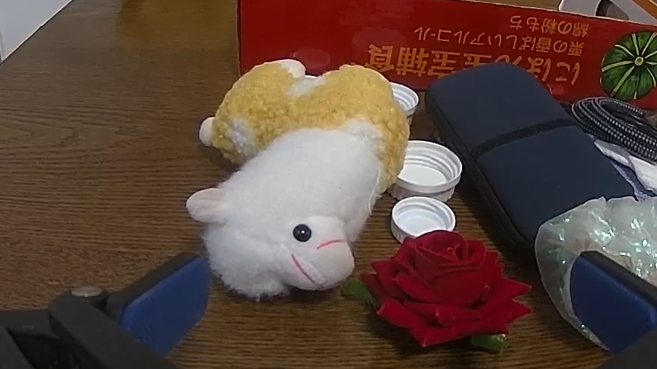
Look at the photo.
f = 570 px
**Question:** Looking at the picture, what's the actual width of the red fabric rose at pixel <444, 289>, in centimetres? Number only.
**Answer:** 5.2

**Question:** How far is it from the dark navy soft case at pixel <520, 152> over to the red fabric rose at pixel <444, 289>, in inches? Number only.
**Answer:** 4.1

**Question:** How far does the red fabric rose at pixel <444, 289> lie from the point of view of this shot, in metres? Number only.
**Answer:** 0.197

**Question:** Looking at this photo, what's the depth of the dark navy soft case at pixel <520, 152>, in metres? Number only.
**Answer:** 0.279

